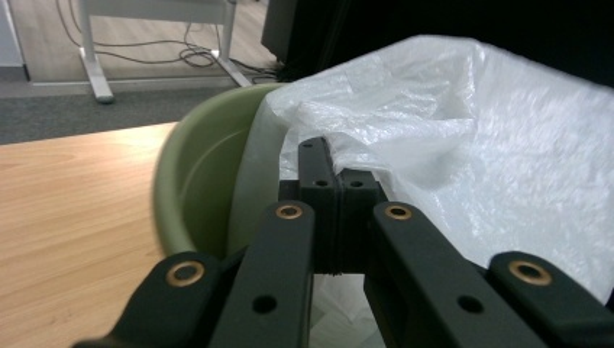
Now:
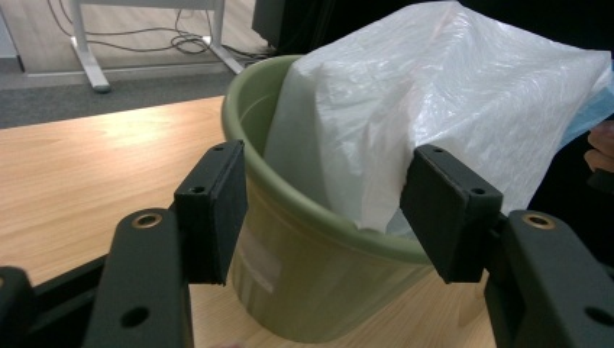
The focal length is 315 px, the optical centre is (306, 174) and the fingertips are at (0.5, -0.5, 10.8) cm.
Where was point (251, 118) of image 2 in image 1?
[221, 155]
